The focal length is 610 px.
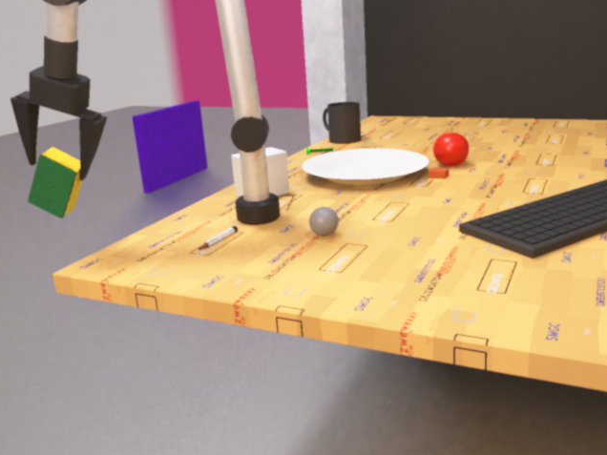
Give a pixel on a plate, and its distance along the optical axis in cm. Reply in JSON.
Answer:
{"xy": [365, 165], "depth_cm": 124.3}

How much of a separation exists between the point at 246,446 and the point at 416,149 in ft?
2.526

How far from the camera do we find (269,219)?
3.108 feet

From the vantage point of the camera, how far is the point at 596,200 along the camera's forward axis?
902mm

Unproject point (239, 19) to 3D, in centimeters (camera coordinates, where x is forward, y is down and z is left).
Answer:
(86.0, -29.3, 9.1)

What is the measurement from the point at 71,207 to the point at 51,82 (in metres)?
0.216

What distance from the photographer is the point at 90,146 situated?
91.0 centimetres

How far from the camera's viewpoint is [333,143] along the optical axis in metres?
1.486

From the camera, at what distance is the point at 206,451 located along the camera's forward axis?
4.518 ft

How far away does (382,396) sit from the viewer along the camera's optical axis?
1517 millimetres

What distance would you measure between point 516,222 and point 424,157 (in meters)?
0.385

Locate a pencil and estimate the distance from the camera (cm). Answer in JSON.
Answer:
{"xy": [219, 237], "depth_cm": 88.3}

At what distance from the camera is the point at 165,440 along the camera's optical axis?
1.426 metres

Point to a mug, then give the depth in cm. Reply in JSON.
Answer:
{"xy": [343, 122], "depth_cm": 145.5}

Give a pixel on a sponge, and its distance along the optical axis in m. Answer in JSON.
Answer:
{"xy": [55, 182], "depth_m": 0.945}

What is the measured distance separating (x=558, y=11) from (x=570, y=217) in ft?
2.985

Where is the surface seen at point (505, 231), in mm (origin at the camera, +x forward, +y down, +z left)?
(802, 5, -269)

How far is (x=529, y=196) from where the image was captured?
99.3cm
